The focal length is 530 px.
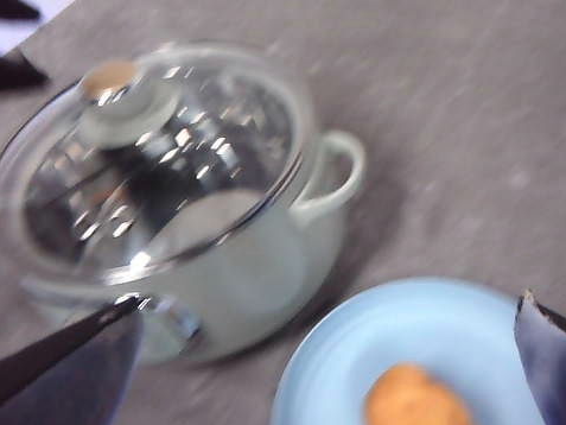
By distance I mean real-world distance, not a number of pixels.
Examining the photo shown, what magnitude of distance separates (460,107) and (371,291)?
9.76 inches

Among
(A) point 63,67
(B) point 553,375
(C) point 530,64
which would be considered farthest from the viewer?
(A) point 63,67

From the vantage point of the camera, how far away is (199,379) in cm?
41.7

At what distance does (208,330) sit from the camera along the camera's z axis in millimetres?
361

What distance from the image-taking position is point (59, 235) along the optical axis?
0.424 m

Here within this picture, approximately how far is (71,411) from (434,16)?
66.1cm

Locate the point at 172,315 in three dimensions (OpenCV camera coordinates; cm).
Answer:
(-6.8, 6.3, 33.9)

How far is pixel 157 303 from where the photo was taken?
33.3cm

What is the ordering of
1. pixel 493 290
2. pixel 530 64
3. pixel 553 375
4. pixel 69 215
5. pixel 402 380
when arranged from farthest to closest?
pixel 530 64 → pixel 69 215 → pixel 493 290 → pixel 402 380 → pixel 553 375

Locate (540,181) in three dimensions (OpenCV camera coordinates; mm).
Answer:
(226, -28, 453)

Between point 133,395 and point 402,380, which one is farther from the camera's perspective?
point 133,395

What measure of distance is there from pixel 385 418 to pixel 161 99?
251 mm

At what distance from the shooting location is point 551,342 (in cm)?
10.9

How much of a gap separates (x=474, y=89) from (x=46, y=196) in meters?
0.417

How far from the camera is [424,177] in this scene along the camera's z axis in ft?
1.611

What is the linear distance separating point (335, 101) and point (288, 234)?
284 millimetres

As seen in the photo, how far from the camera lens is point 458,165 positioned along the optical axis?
0.490 meters

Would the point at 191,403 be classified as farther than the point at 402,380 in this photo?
Yes

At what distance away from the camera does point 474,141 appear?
50.4 centimetres

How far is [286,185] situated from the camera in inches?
13.29

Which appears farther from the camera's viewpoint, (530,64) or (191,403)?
(530,64)

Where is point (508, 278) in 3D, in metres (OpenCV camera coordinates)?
(0.175, 0.051, 0.403)

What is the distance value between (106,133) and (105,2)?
2.074 feet
